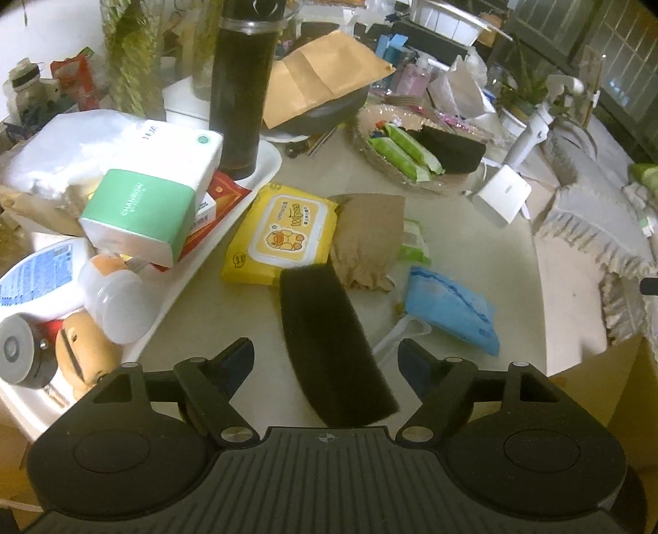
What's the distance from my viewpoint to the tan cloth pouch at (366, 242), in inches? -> approximately 12.7 in
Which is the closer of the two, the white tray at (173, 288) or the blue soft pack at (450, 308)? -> the white tray
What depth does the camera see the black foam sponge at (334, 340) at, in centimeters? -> approximately 21.1 cm
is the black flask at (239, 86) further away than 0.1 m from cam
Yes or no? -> yes
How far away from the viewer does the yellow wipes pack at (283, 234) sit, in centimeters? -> approximately 28.5 cm
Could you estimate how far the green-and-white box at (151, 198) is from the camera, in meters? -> approximately 0.211 m
